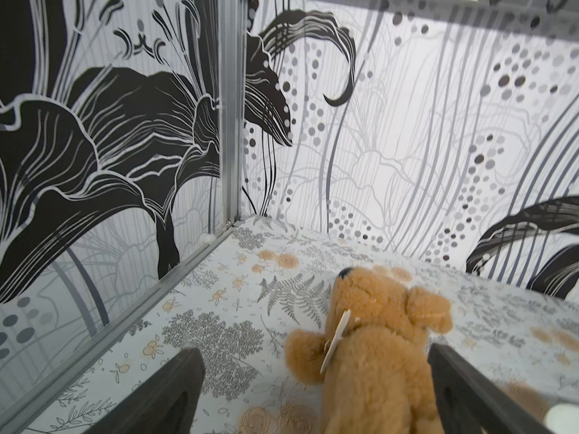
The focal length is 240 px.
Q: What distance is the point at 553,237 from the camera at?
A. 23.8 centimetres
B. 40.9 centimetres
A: B
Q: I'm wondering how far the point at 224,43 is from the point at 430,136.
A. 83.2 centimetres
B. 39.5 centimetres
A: B
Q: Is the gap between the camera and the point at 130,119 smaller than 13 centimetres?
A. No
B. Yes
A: A
